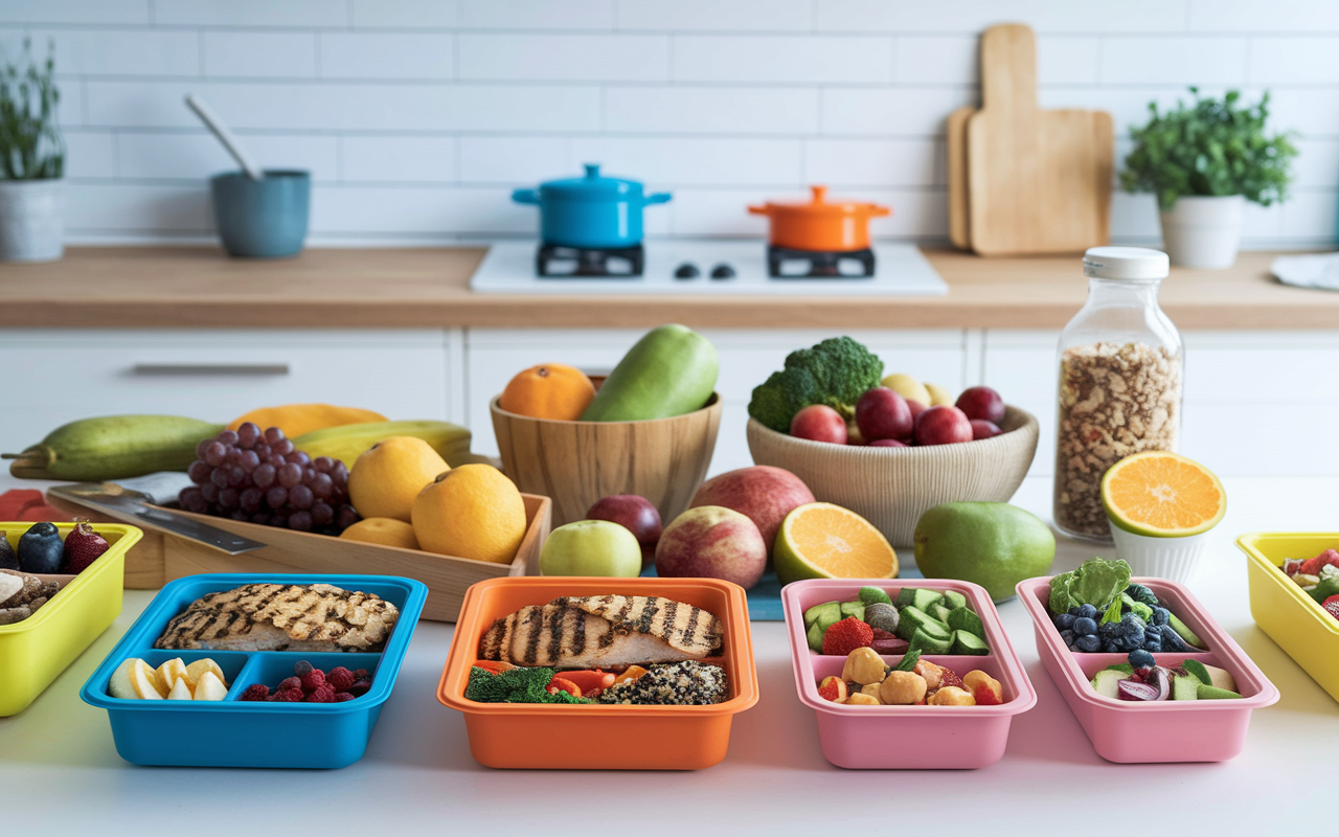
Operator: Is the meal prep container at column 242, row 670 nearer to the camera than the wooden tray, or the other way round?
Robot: meal prep container
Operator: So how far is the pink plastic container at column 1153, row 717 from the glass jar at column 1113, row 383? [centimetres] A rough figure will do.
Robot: 37
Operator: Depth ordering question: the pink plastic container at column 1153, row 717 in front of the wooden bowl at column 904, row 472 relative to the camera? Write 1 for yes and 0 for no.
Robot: 1
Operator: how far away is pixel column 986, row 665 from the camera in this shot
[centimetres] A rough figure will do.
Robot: 105
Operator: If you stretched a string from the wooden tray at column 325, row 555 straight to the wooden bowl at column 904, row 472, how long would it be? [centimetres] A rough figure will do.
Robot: 42
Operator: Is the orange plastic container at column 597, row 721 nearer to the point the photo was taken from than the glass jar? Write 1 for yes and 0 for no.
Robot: 1
